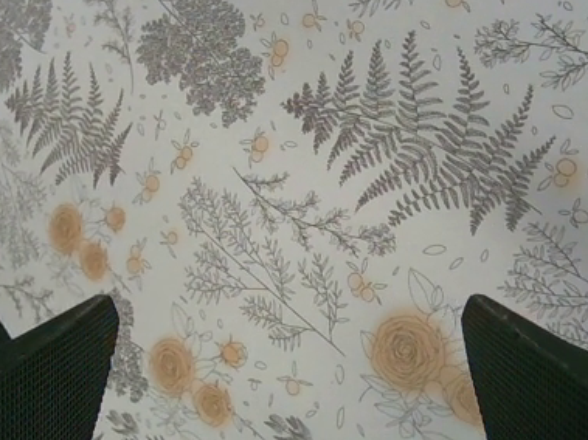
The distance between the camera and the spot at <366, 160> comes out to 34.4 centimeters.
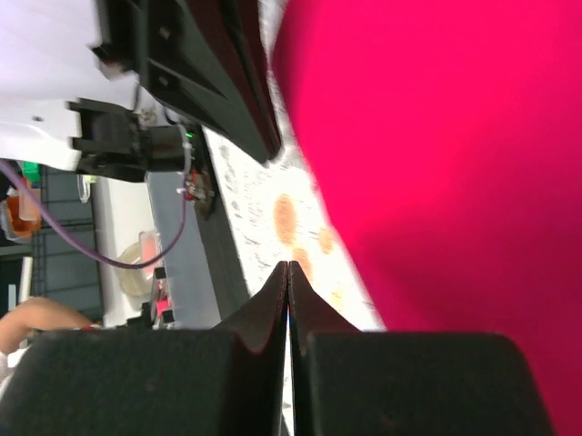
The distance between the camera and the spot at <146, 26> comes out to 16.9 centimeters.
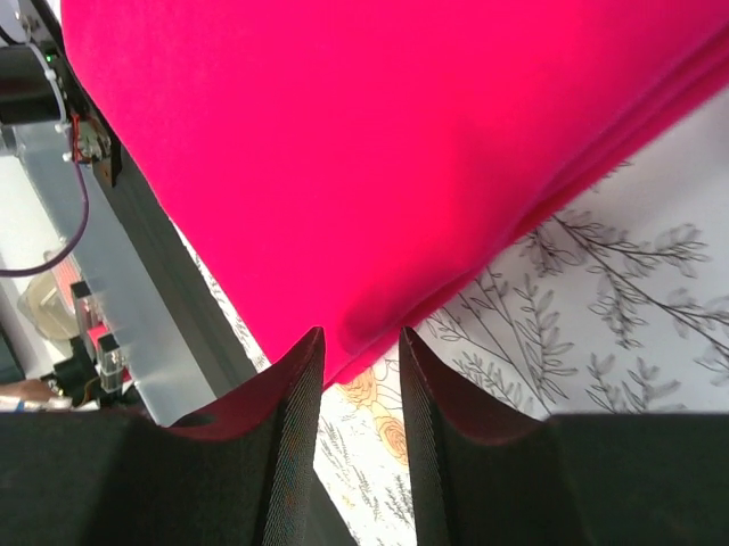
The distance between the camera and the spot at <399, 486> comes out to 22.7 centimeters.
